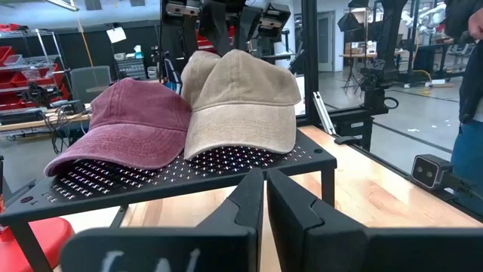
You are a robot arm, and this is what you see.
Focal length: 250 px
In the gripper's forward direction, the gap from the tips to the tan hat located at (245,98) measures 20.0 centimeters.
